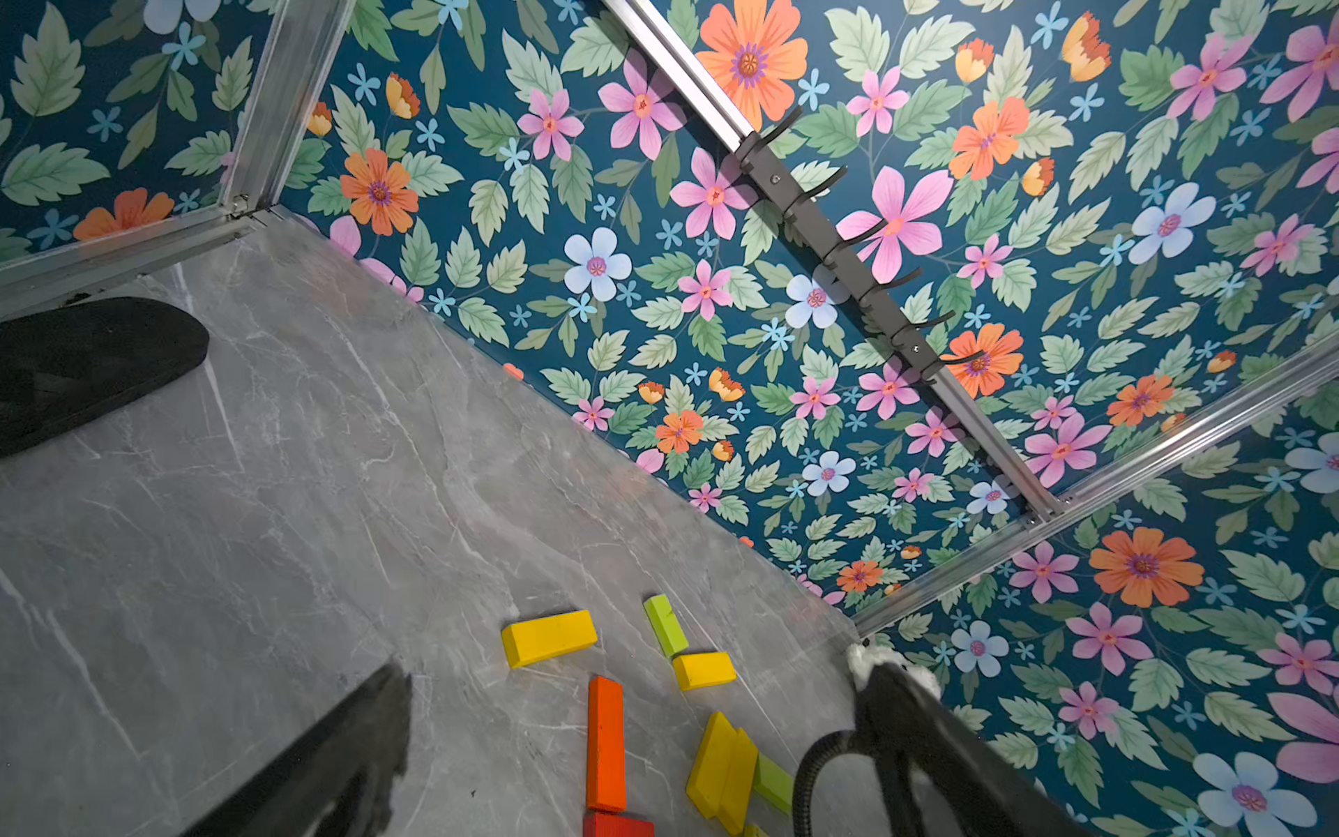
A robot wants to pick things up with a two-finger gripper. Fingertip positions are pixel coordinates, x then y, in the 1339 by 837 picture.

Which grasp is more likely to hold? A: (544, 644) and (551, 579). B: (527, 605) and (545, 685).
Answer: B

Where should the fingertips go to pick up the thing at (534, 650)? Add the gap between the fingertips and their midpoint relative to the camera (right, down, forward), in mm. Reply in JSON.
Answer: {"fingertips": [[540, 612], [557, 672]], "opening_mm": 51, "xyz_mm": [-87, 183, 418]}

